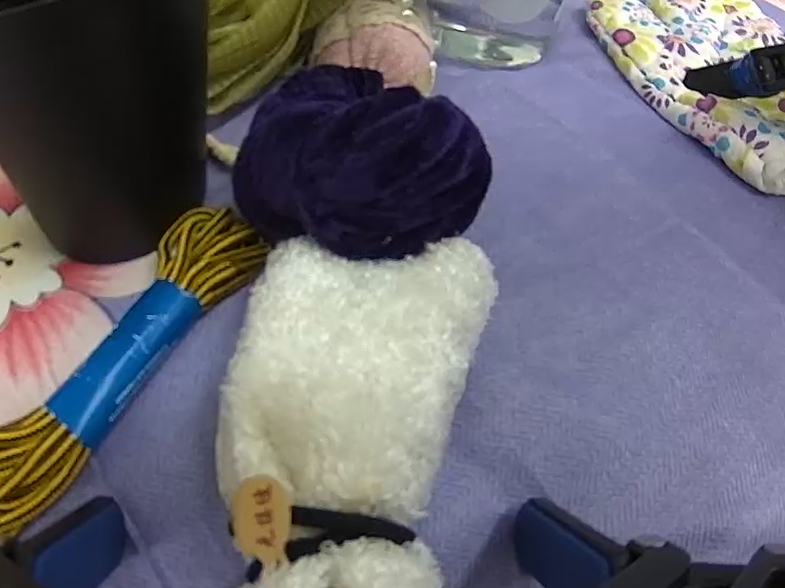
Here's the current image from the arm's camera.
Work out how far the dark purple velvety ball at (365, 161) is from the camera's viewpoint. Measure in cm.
14.6 cm
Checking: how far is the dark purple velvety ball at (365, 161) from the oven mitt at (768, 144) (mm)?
196 mm
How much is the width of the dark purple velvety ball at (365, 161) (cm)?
7.0 cm
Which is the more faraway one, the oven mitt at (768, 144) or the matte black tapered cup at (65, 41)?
the oven mitt
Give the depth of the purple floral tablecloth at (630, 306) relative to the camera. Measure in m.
0.178 m
